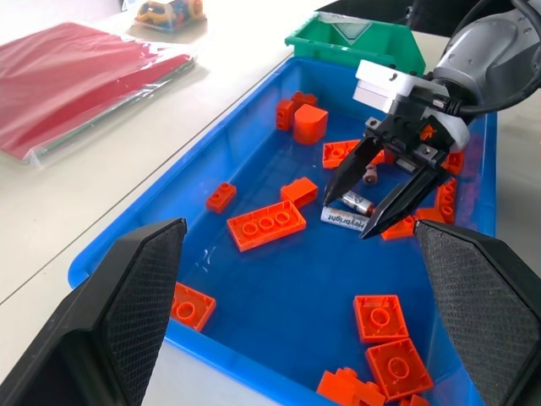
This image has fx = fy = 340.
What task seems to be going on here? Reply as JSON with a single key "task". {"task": "sorting or picking up items from a tray"}
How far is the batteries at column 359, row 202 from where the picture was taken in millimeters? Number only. 290
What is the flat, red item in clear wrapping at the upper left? It is a clear plastic package with flat red material inside.
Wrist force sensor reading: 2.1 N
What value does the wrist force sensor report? 2.1 N
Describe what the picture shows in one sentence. Robot grippers are positioned over a blue tray holding scattered orange-red toy bricks and a few batteries, with a green container and a clear plastic package of something red on the pale table nearby.
